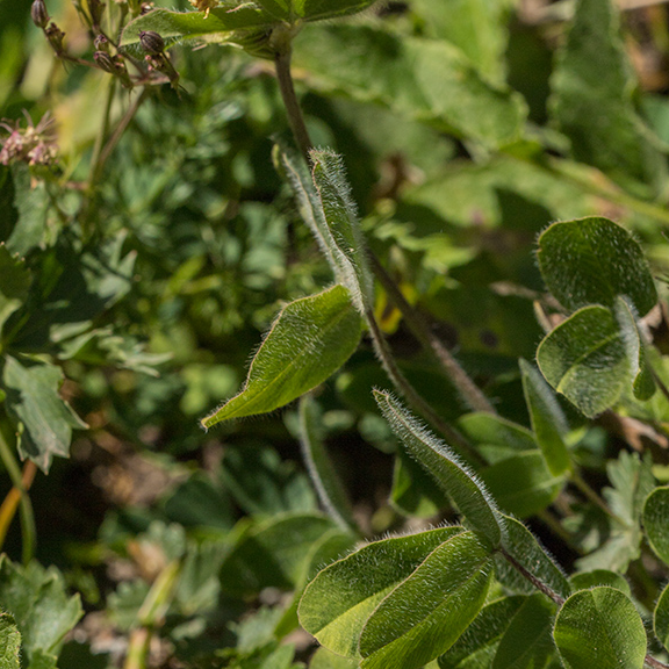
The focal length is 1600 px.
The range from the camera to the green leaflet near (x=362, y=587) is eight inches.
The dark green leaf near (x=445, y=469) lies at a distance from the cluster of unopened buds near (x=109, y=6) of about three inches.
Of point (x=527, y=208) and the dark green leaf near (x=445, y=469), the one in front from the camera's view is the dark green leaf near (x=445, y=469).
